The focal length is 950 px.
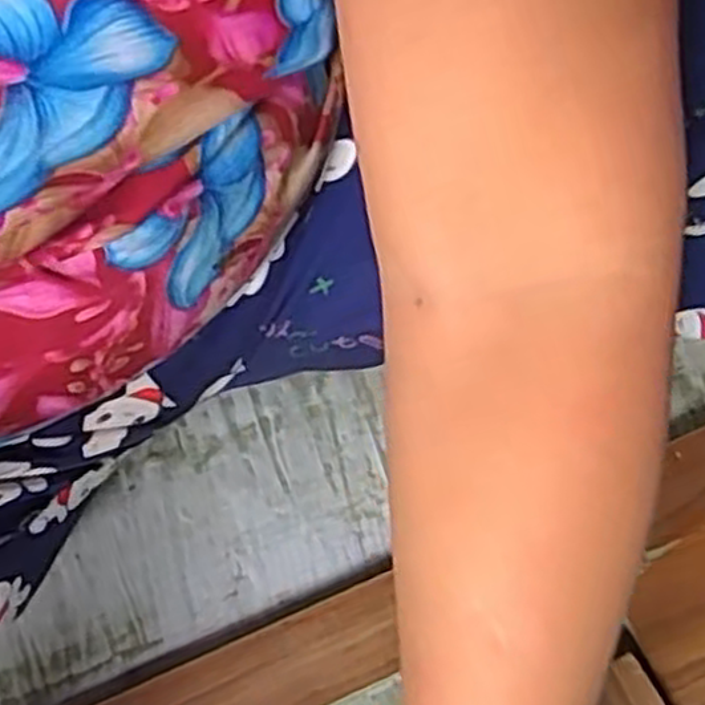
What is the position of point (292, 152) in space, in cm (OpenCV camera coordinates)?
(-2.0, -6.6, 32.8)

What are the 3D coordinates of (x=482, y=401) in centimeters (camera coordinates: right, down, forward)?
(3.2, 1.2, 23.4)

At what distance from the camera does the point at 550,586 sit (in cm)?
22.8

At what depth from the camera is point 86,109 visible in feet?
0.758

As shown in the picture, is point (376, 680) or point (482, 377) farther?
point (376, 680)

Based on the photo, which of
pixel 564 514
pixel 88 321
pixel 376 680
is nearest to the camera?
pixel 564 514

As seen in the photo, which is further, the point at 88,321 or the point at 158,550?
the point at 158,550

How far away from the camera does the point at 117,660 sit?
496 mm

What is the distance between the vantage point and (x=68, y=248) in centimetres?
28.8

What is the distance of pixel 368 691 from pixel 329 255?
241 mm

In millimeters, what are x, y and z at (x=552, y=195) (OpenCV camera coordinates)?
(44, -34, 212)

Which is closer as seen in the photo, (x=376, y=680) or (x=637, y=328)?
(x=637, y=328)

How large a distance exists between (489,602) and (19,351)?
0.163m

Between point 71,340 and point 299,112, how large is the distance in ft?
0.347

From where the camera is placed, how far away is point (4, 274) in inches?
11.38

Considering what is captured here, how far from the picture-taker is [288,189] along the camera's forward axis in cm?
32.8

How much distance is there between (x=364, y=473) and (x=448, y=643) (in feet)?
0.960

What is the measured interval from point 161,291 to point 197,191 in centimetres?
3.3

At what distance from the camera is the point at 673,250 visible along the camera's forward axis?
22.9cm

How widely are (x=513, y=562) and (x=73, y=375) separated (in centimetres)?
15.7

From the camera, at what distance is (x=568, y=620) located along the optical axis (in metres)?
0.229

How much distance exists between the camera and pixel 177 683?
19.11 inches

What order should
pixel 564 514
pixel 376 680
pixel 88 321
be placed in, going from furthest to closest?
pixel 376 680, pixel 88 321, pixel 564 514
